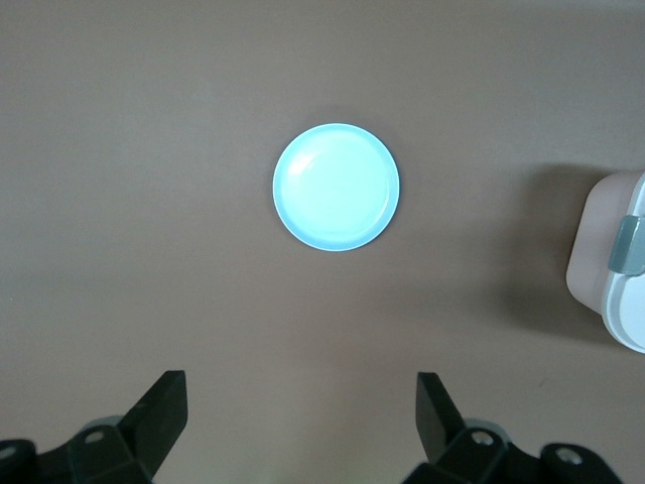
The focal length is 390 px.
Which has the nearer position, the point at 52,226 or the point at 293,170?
the point at 293,170

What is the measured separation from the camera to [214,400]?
65.3 cm

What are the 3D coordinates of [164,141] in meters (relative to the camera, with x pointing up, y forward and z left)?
(0.160, 0.595, 0.246)

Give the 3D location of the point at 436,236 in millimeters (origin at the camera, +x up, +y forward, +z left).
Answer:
(15, 591, -168)

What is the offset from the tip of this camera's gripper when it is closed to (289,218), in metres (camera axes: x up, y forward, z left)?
(0.105, 0.426, 0.044)

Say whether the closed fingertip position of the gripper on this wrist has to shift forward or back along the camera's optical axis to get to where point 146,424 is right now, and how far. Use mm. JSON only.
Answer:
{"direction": "back", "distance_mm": 47}

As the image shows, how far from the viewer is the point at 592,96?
0.548m

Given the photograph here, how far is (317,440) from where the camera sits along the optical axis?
65.2 centimetres

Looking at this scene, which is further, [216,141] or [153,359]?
[153,359]

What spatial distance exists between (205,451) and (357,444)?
0.860ft

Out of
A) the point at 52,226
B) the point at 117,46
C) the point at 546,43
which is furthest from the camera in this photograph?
the point at 52,226

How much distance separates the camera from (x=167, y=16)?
1.864 ft

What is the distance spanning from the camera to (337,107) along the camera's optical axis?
573 millimetres

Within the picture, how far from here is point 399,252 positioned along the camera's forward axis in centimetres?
59.8

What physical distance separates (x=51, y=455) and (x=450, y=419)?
0.367 ft

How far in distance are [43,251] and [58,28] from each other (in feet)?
1.127

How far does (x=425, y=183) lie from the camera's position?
1.904ft

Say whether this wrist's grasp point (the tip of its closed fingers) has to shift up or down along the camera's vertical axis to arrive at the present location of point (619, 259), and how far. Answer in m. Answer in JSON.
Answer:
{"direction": "up", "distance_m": 0.047}

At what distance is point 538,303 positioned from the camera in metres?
0.596

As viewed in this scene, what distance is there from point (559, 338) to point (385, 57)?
50.0cm

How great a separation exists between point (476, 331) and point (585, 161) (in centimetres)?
29.5

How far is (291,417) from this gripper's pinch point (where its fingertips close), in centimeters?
53.5

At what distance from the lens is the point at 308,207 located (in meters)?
0.590

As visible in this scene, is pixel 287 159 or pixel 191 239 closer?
pixel 287 159

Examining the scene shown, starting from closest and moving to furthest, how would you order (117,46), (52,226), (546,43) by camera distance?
(546,43), (117,46), (52,226)

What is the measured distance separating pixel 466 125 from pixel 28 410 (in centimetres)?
86.5

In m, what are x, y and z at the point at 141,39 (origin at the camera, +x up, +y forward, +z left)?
(0.307, 0.575, 0.274)
